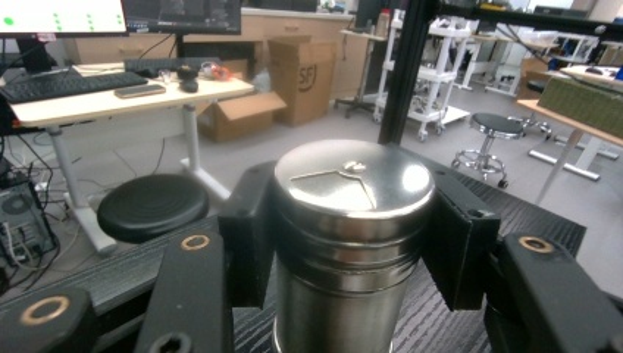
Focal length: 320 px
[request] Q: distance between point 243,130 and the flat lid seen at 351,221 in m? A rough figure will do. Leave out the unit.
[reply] 2.4
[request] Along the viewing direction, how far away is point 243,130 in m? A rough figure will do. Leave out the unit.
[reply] 2.4
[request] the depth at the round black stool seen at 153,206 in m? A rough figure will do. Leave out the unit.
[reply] 0.9
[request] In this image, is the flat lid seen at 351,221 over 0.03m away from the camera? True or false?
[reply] True
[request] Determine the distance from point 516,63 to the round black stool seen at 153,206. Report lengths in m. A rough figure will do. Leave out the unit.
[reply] 5.6
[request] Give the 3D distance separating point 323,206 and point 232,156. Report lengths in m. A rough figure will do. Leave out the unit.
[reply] 2.1
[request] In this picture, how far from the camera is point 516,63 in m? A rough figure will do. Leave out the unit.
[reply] 4.8
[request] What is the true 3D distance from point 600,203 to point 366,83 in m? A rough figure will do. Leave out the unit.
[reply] 2.1
